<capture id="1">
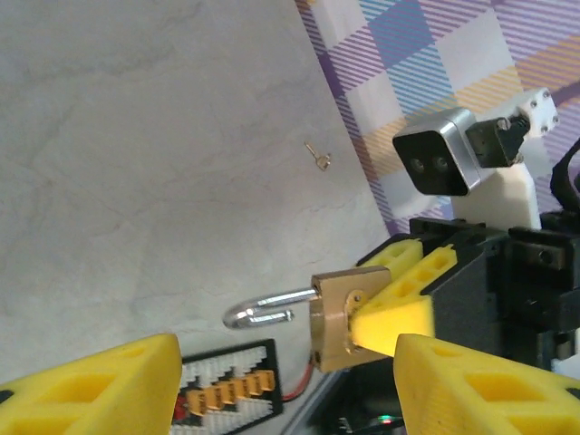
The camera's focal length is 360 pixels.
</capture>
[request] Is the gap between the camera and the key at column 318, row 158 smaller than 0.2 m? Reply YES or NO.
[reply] NO
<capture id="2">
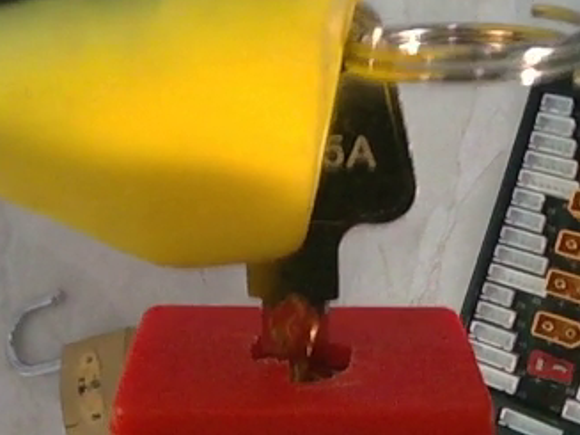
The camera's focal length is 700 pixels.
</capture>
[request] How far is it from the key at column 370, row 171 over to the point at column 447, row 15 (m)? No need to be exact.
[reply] Straight line: 0.24 m.
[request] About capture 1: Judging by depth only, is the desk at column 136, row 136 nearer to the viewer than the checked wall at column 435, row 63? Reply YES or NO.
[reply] YES
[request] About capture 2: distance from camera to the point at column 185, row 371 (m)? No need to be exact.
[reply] Roughly 0.07 m.
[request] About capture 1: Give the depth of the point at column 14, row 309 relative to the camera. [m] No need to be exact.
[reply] Close to 0.22 m.
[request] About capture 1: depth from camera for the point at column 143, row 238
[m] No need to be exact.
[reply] The depth is 0.29 m.
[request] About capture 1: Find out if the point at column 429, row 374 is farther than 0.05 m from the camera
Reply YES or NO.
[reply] YES
